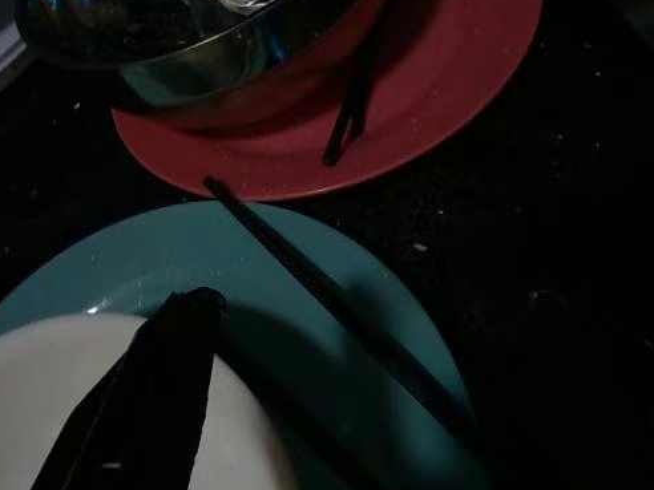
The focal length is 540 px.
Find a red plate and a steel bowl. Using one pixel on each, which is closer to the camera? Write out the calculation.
Red plate: pixel (464, 17), depth: about 23.9 cm
Steel bowl: pixel (249, 71), depth: about 18.8 cm
Compare the depths: 18.8 < 23.9
Answer: steel bowl
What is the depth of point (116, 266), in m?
0.214
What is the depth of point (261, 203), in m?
0.205
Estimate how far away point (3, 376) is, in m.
0.162
